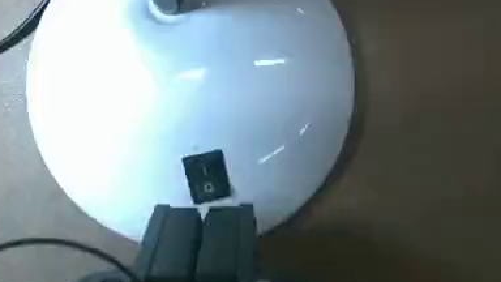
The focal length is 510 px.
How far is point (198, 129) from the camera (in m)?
0.207
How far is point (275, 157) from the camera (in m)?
0.209
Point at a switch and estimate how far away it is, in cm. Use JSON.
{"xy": [205, 176], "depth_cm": 19.1}
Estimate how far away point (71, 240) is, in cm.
21.8
